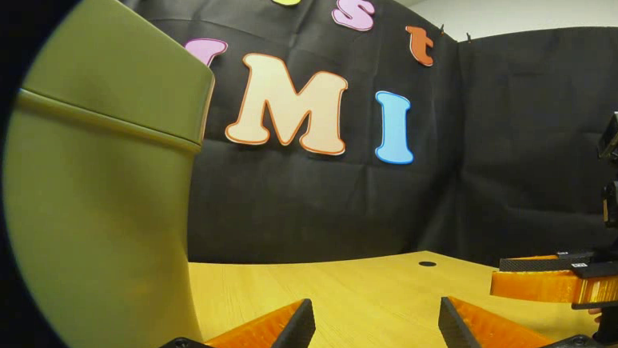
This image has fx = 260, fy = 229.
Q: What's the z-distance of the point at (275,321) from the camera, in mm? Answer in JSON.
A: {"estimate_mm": 111}
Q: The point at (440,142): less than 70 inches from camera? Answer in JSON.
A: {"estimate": true}
